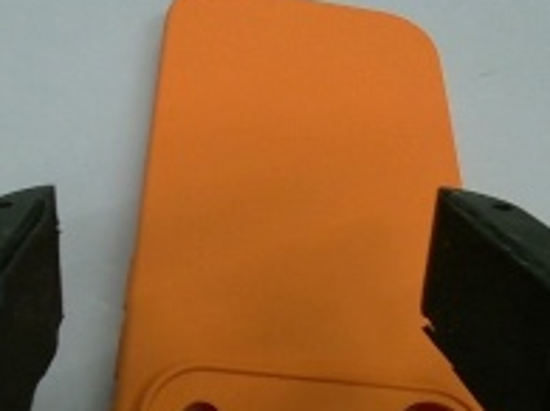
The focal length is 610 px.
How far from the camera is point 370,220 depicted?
0.466 ft

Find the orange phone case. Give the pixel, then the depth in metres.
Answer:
(300,302), 0.127 metres

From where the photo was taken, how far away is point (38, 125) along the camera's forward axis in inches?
5.76

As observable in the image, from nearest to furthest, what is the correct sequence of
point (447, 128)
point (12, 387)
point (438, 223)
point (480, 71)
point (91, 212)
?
point (12, 387) < point (438, 223) < point (91, 212) < point (447, 128) < point (480, 71)

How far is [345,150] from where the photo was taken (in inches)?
5.94

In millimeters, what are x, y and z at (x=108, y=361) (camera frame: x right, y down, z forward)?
(-34, 32, 122)

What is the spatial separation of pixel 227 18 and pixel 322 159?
0.049 metres

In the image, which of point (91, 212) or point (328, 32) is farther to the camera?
point (328, 32)

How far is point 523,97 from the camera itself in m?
0.194

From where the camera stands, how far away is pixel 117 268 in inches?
5.22

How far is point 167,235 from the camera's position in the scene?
0.128 metres

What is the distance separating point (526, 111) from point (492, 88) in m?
0.012

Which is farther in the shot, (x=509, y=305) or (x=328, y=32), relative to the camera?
(x=328, y=32)

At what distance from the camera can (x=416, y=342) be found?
12.9 centimetres

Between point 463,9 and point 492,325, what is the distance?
0.147m

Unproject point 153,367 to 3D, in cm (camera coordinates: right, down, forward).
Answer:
(-2.3, 3.1, 11.3)

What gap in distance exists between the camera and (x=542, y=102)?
0.194 metres

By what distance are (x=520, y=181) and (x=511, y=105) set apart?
28 millimetres
